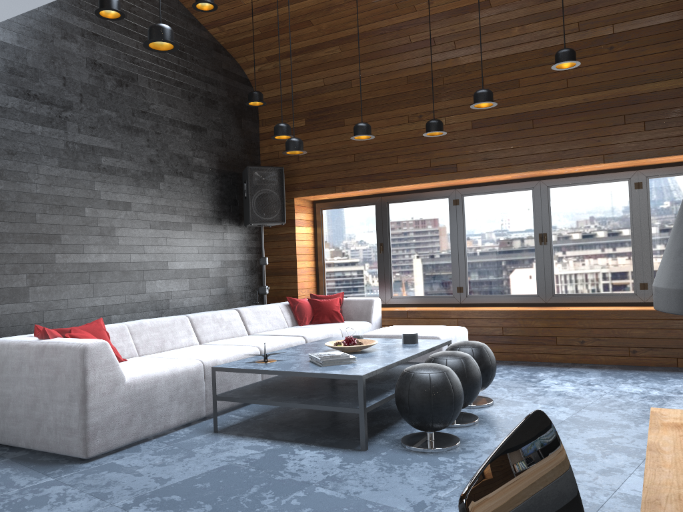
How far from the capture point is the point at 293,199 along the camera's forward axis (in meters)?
7.49

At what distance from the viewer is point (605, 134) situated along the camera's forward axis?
5.75 meters

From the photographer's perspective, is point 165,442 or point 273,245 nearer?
point 165,442

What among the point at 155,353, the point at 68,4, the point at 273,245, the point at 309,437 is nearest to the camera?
the point at 309,437

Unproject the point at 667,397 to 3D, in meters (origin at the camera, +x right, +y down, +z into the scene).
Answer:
(2.39, 1.05, 4.33)

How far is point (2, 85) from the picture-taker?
15.5 ft

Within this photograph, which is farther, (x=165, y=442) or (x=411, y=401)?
(x=165, y=442)

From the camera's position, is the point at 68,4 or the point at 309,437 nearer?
the point at 309,437

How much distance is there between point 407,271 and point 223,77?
10.7 feet

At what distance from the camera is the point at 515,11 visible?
19.5ft

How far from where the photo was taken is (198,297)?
660cm

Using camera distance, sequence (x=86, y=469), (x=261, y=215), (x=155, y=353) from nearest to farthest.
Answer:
(x=86, y=469)
(x=155, y=353)
(x=261, y=215)

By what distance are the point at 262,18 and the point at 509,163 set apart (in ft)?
10.4

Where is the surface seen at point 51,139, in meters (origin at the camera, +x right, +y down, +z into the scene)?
(-2.50, -1.00, 5.10)

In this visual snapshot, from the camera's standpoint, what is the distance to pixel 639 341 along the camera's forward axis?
5.61 meters

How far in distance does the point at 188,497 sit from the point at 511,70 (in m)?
5.22

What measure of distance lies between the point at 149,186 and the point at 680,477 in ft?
19.1

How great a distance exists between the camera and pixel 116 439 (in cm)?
352

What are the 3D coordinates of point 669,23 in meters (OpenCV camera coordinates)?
(3.04, -2.15, 5.49)

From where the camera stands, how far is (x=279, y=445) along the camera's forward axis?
3558 millimetres

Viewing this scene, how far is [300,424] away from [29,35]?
391 centimetres

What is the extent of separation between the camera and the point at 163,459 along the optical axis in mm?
3368

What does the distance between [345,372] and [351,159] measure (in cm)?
403
